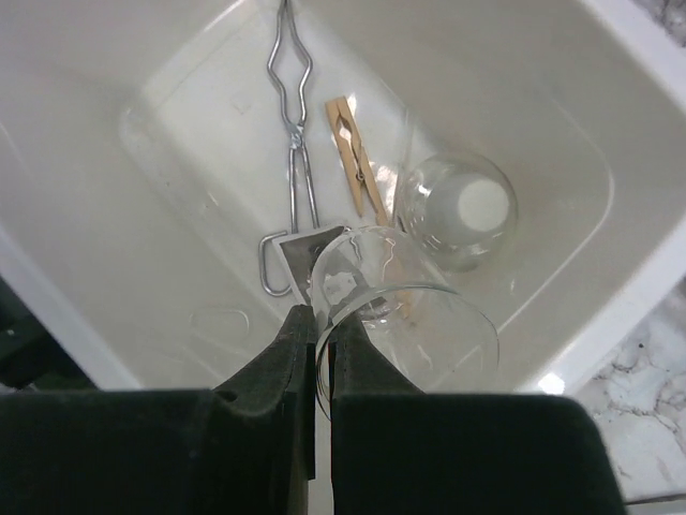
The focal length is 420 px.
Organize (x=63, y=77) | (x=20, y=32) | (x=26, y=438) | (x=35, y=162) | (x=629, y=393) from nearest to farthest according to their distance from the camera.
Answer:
(x=26, y=438) < (x=35, y=162) < (x=20, y=32) < (x=63, y=77) < (x=629, y=393)

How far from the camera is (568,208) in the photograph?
226 millimetres

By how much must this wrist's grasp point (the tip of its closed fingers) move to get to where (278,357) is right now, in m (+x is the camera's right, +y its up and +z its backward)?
(-0.009, -0.002, 0.054)

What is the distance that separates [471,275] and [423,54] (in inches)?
6.18

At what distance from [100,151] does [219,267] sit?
0.381ft

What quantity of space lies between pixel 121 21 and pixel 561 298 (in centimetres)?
31.7

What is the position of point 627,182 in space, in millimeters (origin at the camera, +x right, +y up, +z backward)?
(123, 34, -182)

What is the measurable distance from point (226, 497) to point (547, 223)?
0.25m

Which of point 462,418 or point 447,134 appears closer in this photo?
point 462,418

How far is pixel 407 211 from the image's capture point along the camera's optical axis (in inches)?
12.27

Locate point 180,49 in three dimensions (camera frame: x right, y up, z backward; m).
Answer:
(-0.132, 0.167, -0.332)

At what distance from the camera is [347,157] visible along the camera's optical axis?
0.32m

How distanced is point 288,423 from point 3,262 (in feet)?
0.51

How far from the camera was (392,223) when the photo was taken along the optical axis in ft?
1.05

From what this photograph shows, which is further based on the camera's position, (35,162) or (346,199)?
(346,199)

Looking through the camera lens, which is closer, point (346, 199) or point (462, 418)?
point (462, 418)

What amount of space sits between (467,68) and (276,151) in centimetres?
15.3

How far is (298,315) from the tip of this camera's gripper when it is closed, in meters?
0.02

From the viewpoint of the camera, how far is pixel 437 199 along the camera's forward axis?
0.808ft

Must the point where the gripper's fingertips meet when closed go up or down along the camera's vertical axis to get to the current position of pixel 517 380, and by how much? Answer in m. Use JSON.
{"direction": "down", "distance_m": 0.025}

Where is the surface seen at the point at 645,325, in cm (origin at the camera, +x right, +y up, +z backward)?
(22.6, -5.0, -31.4)

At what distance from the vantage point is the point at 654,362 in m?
0.31

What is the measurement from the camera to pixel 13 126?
0.21 m

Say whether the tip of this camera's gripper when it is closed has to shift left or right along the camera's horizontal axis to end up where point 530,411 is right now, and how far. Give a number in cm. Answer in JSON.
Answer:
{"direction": "right", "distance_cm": 2.0}

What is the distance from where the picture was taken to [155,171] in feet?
1.09

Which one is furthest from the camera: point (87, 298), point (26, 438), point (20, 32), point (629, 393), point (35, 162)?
point (629, 393)

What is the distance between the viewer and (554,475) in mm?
30
